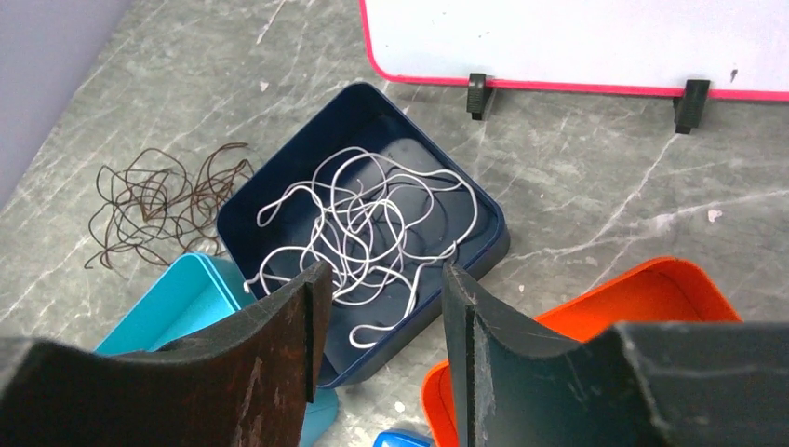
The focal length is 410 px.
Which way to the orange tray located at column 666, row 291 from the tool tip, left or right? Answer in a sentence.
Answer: Aligning the TCP with the orange tray located at column 666, row 291 requires a shift to the right.
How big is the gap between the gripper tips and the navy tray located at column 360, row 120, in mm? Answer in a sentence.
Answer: Right now, the navy tray located at column 360, row 120 is 259 mm from the gripper tips.
